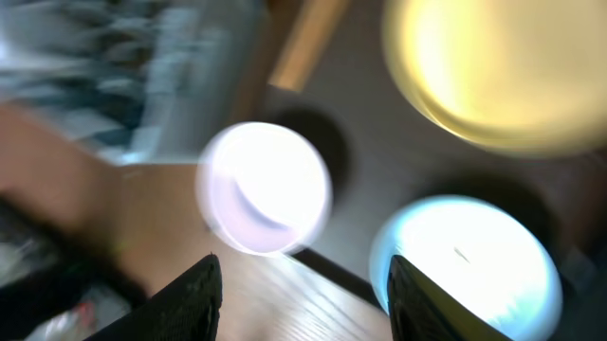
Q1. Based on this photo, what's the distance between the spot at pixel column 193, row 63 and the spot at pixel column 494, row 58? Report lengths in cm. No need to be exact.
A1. 25 cm or so.

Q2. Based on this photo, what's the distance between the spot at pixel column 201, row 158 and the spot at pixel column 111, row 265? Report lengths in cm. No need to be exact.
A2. 22 cm or so.

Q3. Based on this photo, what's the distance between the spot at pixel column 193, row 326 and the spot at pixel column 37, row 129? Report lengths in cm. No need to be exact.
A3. 51 cm or so.

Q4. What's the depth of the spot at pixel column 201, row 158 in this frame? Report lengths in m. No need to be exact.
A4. Its depth is about 0.32 m.

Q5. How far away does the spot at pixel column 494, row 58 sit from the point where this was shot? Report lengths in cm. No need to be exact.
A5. Around 25 cm.

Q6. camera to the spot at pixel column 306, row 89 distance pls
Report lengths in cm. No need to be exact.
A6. 30 cm or so.

